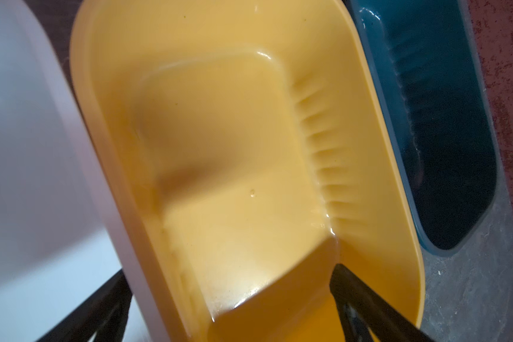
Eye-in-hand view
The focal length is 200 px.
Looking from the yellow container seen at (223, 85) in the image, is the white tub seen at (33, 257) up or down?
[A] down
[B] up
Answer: [A] down
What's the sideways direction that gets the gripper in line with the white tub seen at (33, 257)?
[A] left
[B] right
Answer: [A] left
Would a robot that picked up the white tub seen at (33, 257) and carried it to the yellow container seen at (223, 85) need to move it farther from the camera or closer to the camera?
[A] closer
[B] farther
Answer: [B] farther
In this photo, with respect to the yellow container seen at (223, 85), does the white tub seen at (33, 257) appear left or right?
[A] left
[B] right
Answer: [A] left
